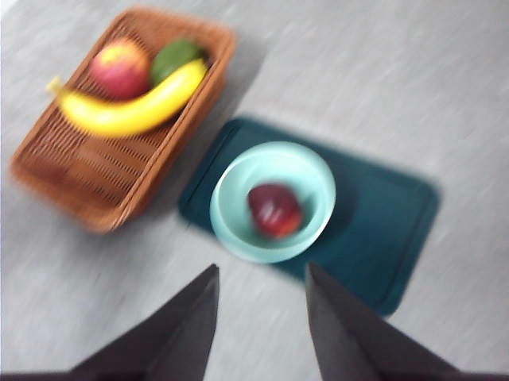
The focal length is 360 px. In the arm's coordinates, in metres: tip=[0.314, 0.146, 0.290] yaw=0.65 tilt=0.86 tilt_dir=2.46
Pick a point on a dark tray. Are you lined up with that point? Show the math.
Dark tray: pixel (368, 246)
Going straight down, the gripper lands at: (329, 335)
Error right in the picture ≈ 0.048 m
Error up in the picture ≈ 0.084 m
Picture right, in the arm's axes = (cos(yaw), sin(yaw)) = (cos(0.65), sin(0.65)) = (0.796, 0.605)
Picture up, in the arm's axes = (-sin(yaw), cos(yaw)) = (-0.605, 0.796)
Move = error right × picture right + error up × picture up = 0.048 × (0.796, 0.605) + 0.084 × (-0.605, 0.796) = (-0.013, 0.096) m
Goal = tip + move = (0.314, 0.146) + (-0.013, 0.096) = (0.301, 0.242) m
Length of the move = √((-0.013)² + 0.096²) = 0.097 m
Lined up (within 0.02 m)? 0.097 ≥ 0.02, so no
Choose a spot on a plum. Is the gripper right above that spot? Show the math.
Plum: pixel (276, 212)
Going straight down, the gripper lands at: (329, 335)
Error right in the picture ≈ -0.037 m
Error up in the picture ≈ 0.106 m
Picture right, in the arm's axes = (cos(yaw), sin(yaw)) = (cos(0.65), sin(0.65)) = (0.796, 0.605)
Picture up, in the arm's axes = (-sin(yaw), cos(yaw)) = (-0.605, 0.796)
Move = error right × picture right + error up × picture up = -0.037 × (0.796, 0.605) + 0.106 × (-0.605, 0.796) = (-0.094, 0.062) m
Goal = tip + move = (0.314, 0.146) + (-0.094, 0.062) = (0.220, 0.208) m
Length of the move = √((-0.094)² + 0.062²) = 0.113 m
Lined up (within 0.02 m)? 0.113 ≥ 0.02, so no
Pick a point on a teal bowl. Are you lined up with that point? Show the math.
Teal bowl: pixel (287, 163)
Going straight down, the gripper lands at: (329, 335)
Error right in the picture ≈ -0.027 m
Error up in the picture ≈ 0.170 m
Picture right, in the arm's axes = (cos(yaw), sin(yaw)) = (cos(0.65), sin(0.65)) = (0.796, 0.605)
Picture up, in the arm's axes = (-sin(yaw), cos(yaw)) = (-0.605, 0.796)
Move = error right × picture right + error up × picture up = -0.027 × (0.796, 0.605) + 0.170 × (-0.605, 0.796) = (-0.124, 0.119) m
Goal = tip + move = (0.314, 0.146) + (-0.124, 0.119) = (0.190, 0.265) m
Length of the move = √((-0.124)² + 0.119²) = 0.172 m
Lined up (within 0.02 m)? 0.172 ≥ 0.02, so no
